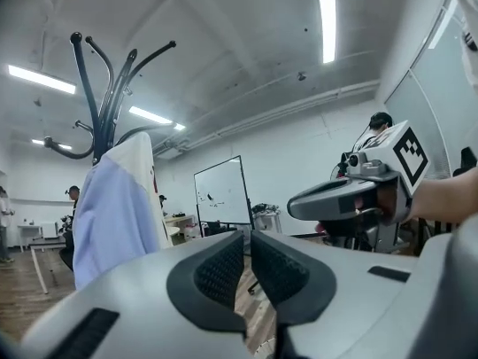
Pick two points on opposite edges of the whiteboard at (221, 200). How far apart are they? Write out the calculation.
Actual size ≈ 87.1 cm
Edges: (216, 165), (225, 223)
Size in pixels = √((225 − 216)² + (223 − 165)²) = 59 px
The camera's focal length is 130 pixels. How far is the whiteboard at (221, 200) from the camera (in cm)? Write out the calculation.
Depth = focal length × actual size ÷ size in pixels = 130 × 87.1 ÷ 59 = 191.9 cm
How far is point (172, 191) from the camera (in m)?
4.539
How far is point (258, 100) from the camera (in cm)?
318.5
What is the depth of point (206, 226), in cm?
315.3
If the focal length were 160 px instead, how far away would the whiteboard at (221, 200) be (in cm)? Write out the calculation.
Depth = focal length × actual size ÷ size in pixels = 160 × 87.1 ÷ 59 = 236.2 cm
